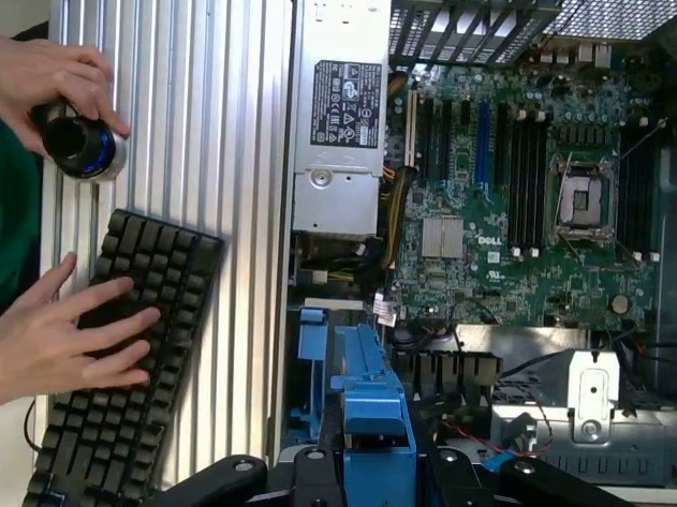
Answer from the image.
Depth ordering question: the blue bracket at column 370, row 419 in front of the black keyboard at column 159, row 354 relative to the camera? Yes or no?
Yes
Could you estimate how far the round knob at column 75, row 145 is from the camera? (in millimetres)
About 427 millimetres
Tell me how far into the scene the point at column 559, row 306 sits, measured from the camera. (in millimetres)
About 471 millimetres
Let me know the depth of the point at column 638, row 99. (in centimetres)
About 47.0 centimetres
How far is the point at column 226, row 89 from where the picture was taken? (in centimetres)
About 48.5 centimetres
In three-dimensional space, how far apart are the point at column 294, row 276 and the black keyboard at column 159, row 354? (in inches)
About 8.3 inches
